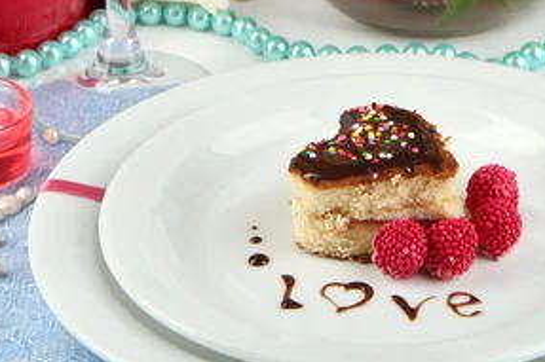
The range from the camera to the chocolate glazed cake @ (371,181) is 75 centimetres.
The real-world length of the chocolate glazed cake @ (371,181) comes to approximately 5 centimetres.
